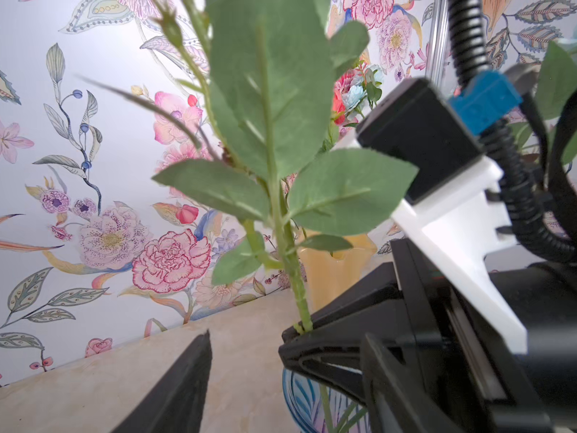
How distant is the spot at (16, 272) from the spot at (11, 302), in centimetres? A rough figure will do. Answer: 5
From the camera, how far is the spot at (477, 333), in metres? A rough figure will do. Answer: 0.08
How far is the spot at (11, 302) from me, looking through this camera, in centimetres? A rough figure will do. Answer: 41
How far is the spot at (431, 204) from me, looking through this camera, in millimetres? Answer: 70
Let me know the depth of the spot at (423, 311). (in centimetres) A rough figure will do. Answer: 10
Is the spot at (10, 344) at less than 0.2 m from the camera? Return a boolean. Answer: false
